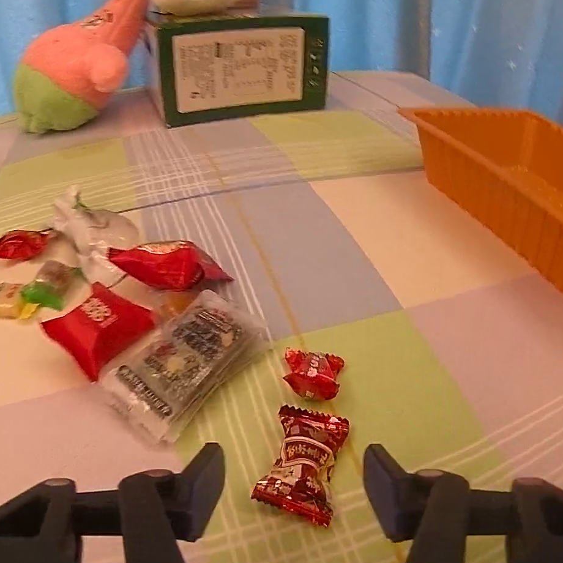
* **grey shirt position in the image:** Not in this picture
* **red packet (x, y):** x=97, y=328
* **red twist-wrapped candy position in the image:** x=301, y=466
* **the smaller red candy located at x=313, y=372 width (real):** 2.4 cm
